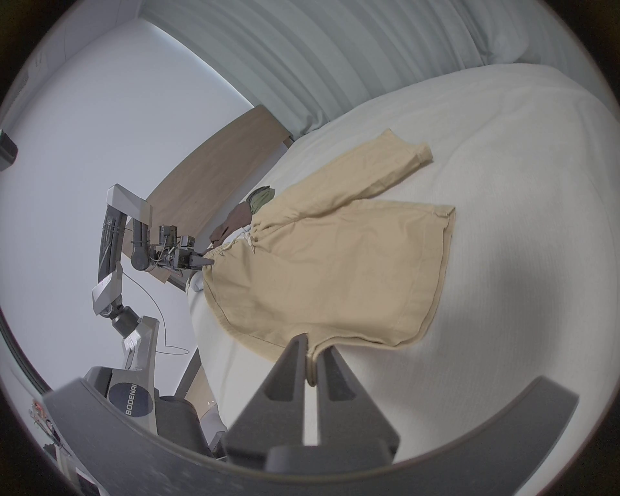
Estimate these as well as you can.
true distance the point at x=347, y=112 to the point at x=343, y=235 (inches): 45.7
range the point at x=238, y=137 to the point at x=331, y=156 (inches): 38.7
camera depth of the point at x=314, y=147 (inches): 29.0
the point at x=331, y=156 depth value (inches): 19.4
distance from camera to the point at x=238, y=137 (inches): 41.7
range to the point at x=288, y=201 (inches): 15.2
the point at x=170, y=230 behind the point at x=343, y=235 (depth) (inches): 7.1
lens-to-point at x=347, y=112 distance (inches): 36.1
